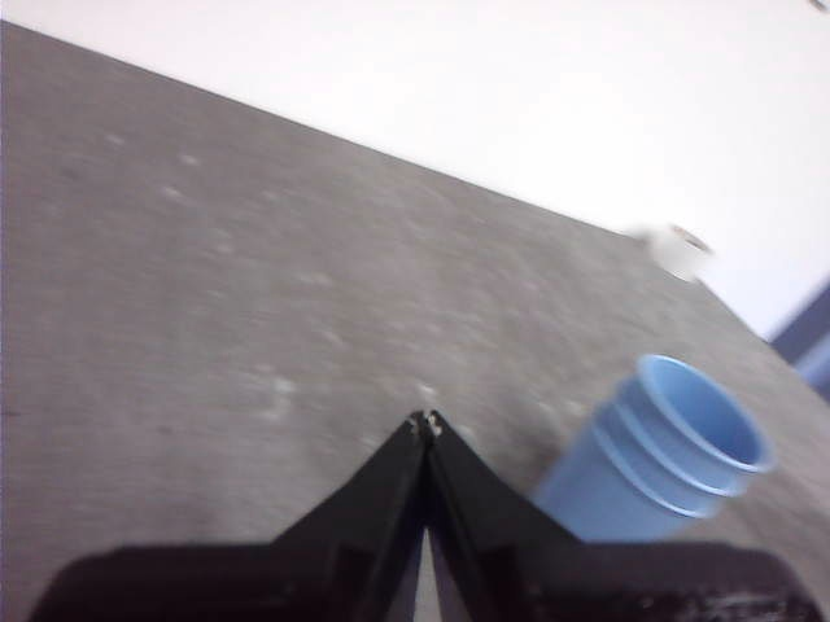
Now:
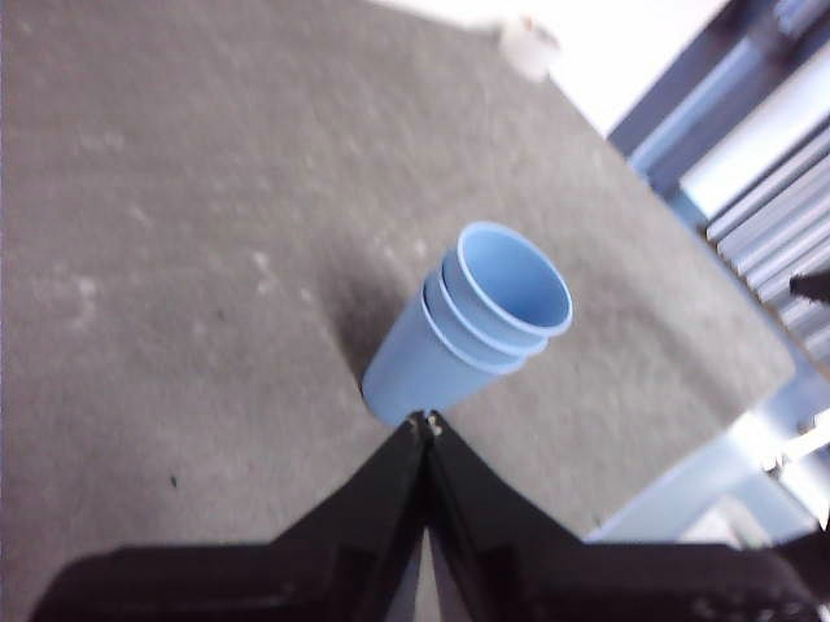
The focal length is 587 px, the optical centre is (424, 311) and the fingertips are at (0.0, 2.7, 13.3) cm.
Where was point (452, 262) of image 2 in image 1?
[636, 389]
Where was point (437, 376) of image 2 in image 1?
[614, 514]
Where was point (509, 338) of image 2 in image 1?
[705, 468]
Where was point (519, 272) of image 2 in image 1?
[709, 408]
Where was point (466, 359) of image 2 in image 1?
[652, 492]
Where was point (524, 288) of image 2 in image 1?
[716, 423]
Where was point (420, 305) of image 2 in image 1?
[595, 436]
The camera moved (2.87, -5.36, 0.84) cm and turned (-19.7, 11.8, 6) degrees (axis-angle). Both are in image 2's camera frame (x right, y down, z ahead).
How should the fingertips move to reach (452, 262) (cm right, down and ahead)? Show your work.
Same point in image 1: (636, 389)
Lens distortion: small
Without the rotation = (636, 389) rotated by (19.7, -11.8, -6) degrees = (505, 170)
Disparity in y = 170 − 262 = -92 px
Pixels from centre = 170 − 311 = -141 px
Depth = (focal length × move down − pixels from centre × move ahead) / disparity = (587 × (-5.36) − (-141) × 0.84) / (-92) = (-3146.32 − (-118.44)) / (-92) = -3027.88 / (-92) = 32.9 cm
Right of the camera = (x − centre x) × depth / focal length = (452 − 424) × 32.9 / 587 = 1.6 cm
Down from the camera = (y − centre y) × depth / focal length = (262 − 311) × 32.9 / 587 = -2.7 cm
From the fingertips = (right, down, depth) − fingertips = (1.6, -2.7, 32.9) − (0.0, 2.7, 13.3) = (1.6, -5.4, 19.6) cm
Between the fingers? no
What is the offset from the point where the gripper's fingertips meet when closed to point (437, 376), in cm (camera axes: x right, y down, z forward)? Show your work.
Same point in image 1: (614, 514)
Lens distortion: small
Without the rotation = (614, 514) rotated by (19.7, -11.8, -6) degrees = (488, 288)
Disparity in y = 288 − 376 = -88 px
Pixels from centre = 288 − 311 = -23 px
Depth = (focal length × move down − pixels from centre × move ahead) / disparity = (587 × (-5.36) − (-23) × 0.84) / (-88) = (-3146.32 − (-19.32)) / (-88) = -3127 / (-88) = 35.5 cm
Right of the camera = (x − centre x) × depth / focal length = (437 − 424) × 35.5 / 587 = 0.8 cm
Down from the camera = (y − centre y) × depth / focal length = (376 − 311) × 35.5 / 587 = 3.9 cm
From the fingertips = (right, down, depth) − fingertips = (0.8, 3.9, 35.5) − (0.0, 2.7, 13.3) = (0.8, 1.2, 22.2) cm
Between the fingers? no
